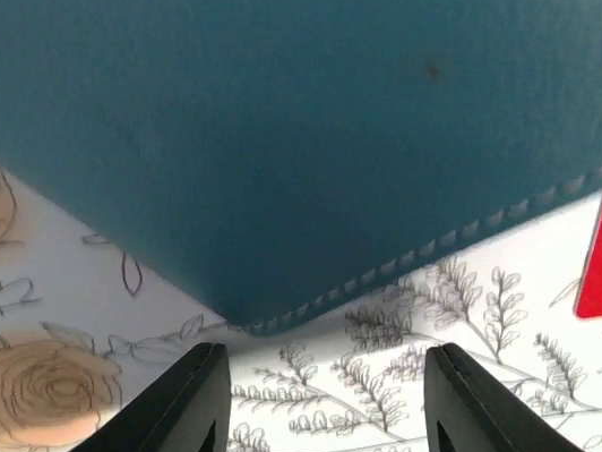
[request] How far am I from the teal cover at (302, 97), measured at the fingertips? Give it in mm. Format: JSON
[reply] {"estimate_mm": 54}
